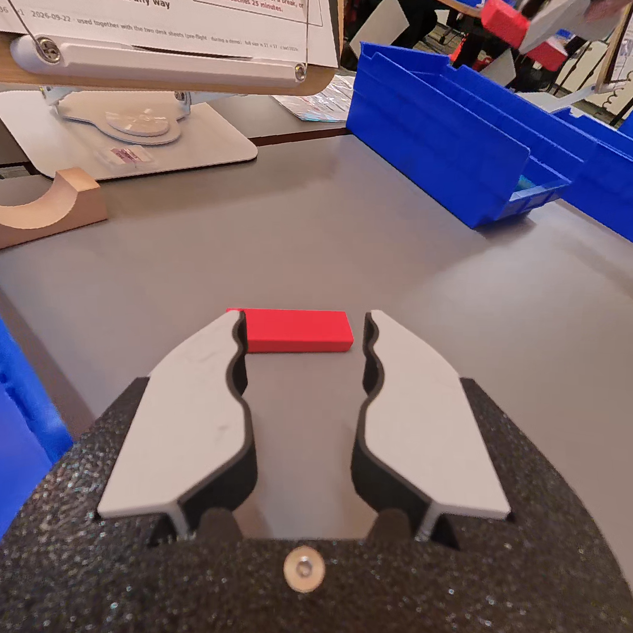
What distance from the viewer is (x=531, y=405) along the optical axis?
272 mm

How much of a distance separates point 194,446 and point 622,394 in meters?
0.397

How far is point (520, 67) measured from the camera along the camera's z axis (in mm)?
3651

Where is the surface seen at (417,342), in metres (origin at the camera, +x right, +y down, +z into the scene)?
(0.032, 0.009, 0.106)

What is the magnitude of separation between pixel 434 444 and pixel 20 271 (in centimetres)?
27.6

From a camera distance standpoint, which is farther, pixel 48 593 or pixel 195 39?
pixel 195 39

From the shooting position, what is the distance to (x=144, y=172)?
324 mm

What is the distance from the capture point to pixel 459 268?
378 millimetres

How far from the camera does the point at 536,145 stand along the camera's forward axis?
53.1 cm

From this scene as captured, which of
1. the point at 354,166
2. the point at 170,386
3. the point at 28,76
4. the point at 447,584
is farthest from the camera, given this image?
the point at 354,166

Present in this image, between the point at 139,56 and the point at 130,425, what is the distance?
0.257 meters

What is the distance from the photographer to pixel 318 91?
1.167 feet

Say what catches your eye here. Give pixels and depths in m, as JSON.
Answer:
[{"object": "grey table", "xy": [339, 244], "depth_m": 0.344}, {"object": "curved wooden block", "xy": [21, 210], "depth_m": 0.243}, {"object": "white stand", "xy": [125, 137], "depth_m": 0.346}]

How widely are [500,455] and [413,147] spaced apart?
0.479 m

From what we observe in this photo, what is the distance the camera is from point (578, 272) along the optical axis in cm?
45.1

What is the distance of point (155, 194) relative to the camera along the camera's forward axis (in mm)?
315

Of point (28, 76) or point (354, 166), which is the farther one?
point (354, 166)

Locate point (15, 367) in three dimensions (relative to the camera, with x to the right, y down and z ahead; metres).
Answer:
(-0.081, 0.014, 0.086)
